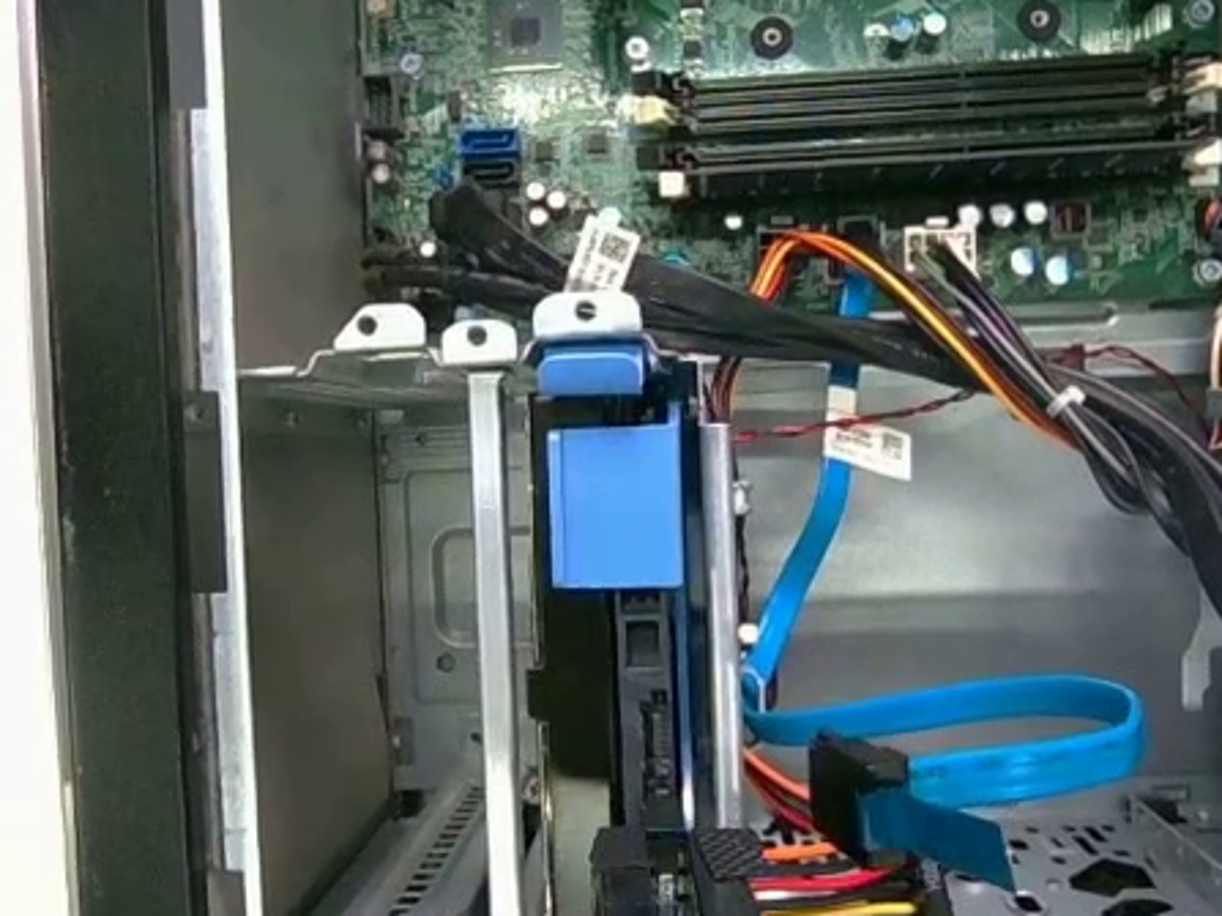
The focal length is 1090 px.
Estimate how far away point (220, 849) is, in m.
0.171
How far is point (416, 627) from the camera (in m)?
0.336
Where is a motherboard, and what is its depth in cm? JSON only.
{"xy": [712, 23], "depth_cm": 31.3}
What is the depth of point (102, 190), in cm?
16.6
